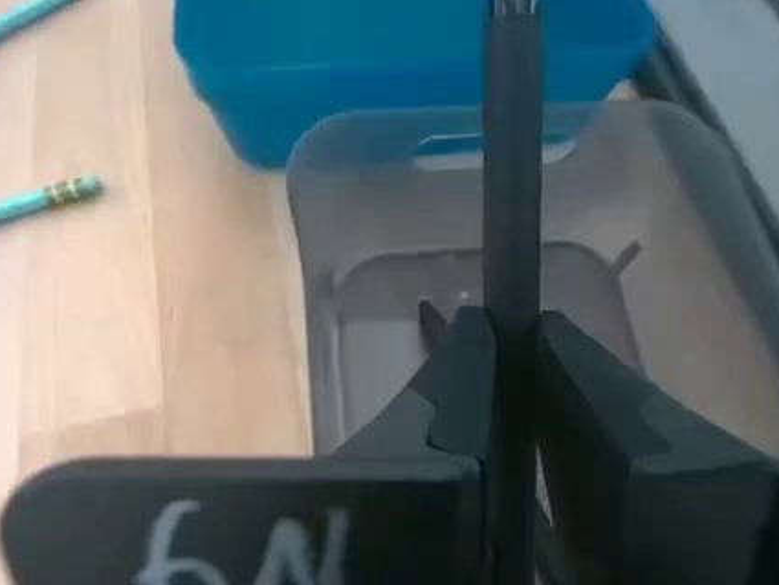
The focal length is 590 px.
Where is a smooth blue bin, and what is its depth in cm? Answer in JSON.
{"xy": [330, 10], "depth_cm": 31.4}
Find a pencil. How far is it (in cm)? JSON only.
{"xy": [70, 191], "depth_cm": 24.0}
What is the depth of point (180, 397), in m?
0.21
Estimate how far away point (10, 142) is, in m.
0.25
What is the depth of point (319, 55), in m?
0.30
